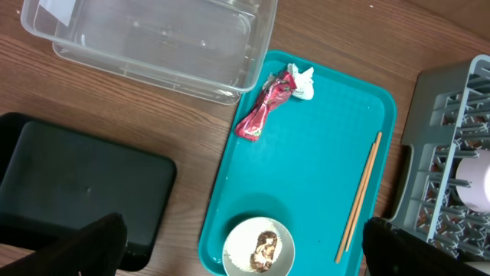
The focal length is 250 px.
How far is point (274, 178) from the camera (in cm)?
46.0
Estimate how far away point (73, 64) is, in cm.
41.5
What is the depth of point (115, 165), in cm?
41.6
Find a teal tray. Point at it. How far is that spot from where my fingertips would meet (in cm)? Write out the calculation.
Where the fingertips would meet: at (242, 227), depth ≈ 9.5 cm
Teal tray: at (288, 179), depth ≈ 46.4 cm
Ahead = object depth − fingertip depth = 46.4 − 9.5 = 36.9 cm
Right of the fingertips ≈ 8.1 cm
Down from the fingertips ≈ 4.2 cm
Total distance = √(ahead² + right² + down²) = √(36.9² + 8.1² + 4.2²) = 38.0 cm
